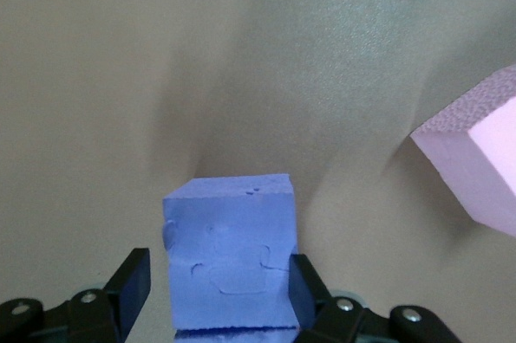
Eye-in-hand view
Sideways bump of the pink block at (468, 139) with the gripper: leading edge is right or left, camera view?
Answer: Right
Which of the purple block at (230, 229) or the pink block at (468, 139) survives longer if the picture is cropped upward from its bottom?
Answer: The pink block
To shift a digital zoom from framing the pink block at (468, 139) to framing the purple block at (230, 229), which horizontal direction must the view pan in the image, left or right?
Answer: Left
